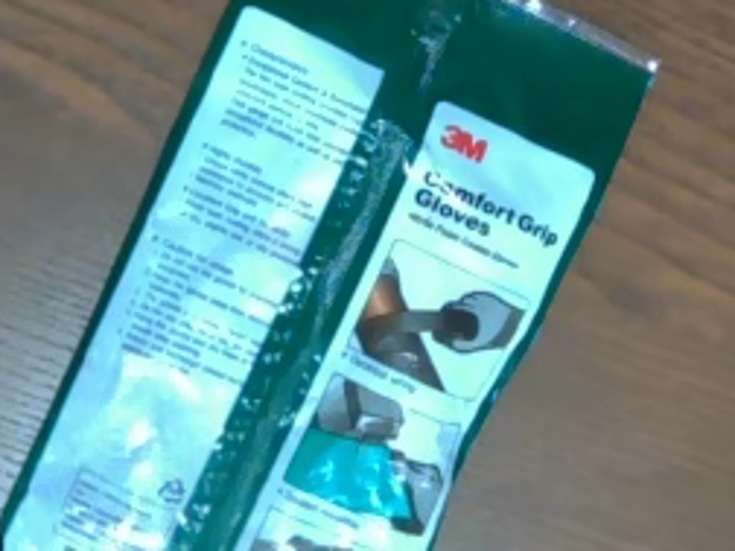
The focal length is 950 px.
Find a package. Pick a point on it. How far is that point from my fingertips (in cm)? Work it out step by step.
Where the fingertips would meet: pixel (377, 514), depth: about 9.5 cm
Package: pixel (395, 147), depth: about 30.6 cm
Ahead = object depth - fingertip depth = 30.6 - 9.5 = 21.1 cm
Right of the fingertips: about 0.3 cm
Down from the fingertips: about -4.4 cm
Distance = sqrt(ahead^2 + right^2 + down^2) = sqrt(21.1^2 + 0.3^2 + (-4.4)^2) = 21.6 cm
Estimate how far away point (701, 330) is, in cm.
33.1
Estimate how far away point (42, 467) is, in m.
0.307
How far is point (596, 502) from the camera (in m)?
0.332
